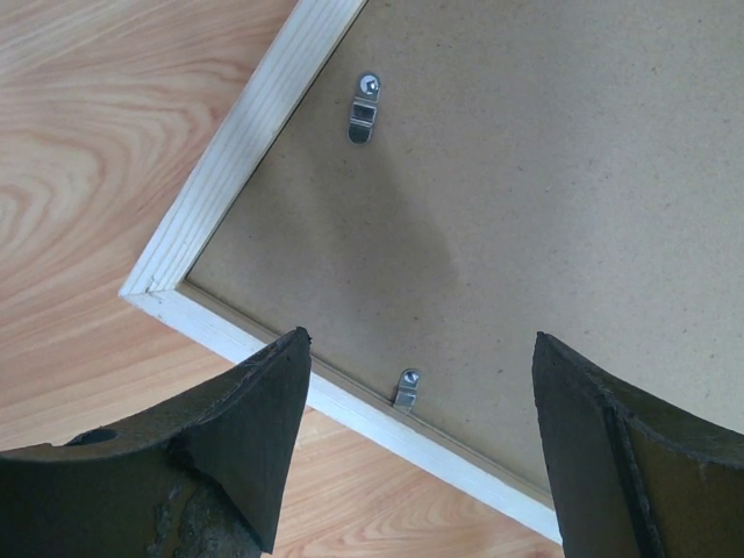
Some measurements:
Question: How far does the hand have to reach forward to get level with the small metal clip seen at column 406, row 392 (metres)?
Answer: 0.021m

